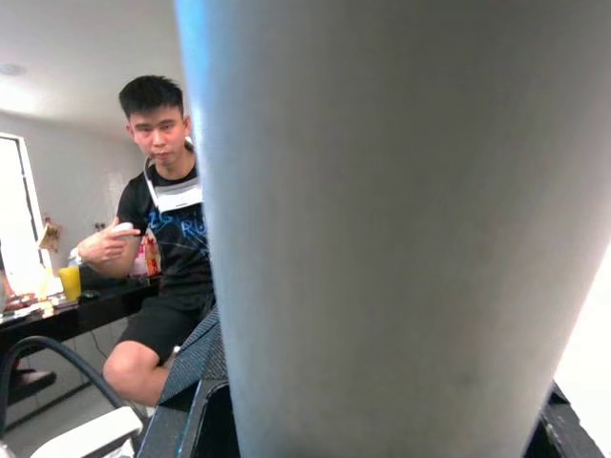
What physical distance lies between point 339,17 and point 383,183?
0.017 metres

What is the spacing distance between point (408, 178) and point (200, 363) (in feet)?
0.166

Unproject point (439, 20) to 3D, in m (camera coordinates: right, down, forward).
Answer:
(0.013, -0.020, 0.037)

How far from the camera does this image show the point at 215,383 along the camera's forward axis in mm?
65

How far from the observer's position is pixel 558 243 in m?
0.046

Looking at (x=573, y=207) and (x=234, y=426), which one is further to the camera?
(x=234, y=426)

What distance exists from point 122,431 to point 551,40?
0.771 feet

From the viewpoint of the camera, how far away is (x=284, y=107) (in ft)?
0.138

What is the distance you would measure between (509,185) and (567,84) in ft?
0.037

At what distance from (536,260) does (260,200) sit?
0.034 metres

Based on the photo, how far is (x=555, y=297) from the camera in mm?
49

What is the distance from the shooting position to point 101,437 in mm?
191

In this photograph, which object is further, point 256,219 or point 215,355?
point 215,355

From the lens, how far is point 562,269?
48 millimetres

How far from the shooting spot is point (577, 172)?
43mm

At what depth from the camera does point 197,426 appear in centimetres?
6.0

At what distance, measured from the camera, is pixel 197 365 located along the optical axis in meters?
0.069

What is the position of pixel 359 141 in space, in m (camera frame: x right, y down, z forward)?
(0.006, -0.009, 0.041)

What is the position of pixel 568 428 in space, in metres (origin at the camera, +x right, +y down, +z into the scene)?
(0.042, 0.033, 0.063)

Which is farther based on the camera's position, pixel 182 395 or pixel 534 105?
pixel 182 395
